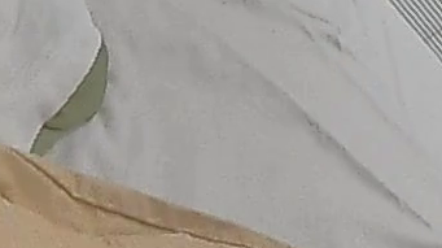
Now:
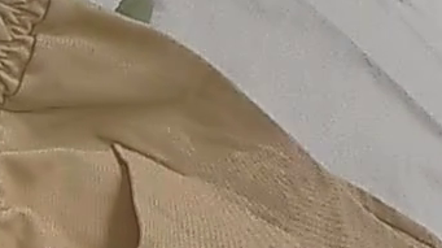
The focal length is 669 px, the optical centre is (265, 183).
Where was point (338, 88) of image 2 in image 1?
[280, 150]
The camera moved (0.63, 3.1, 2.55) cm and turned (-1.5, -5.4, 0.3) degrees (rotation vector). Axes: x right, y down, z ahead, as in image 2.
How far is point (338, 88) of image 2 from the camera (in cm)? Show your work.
In image 1: (280, 150)
Lens distortion: small
Without the rotation = (280, 150) rotated by (1.5, 5.4, -0.3) degrees = (343, 132)
Parallax in y = 132 − 88 = 44 px
Pixels from centre = 132 − 183 = -51 px
Depth = (focal length × move down − pixels from centre × move ahead) ÷ parallax = (669 × 3.1 − (-51) × 2.55) ÷ 44 = (2073.9 − (-130.05)) ÷ 44 = 2203.95 ÷ 44 = 50.1 cm
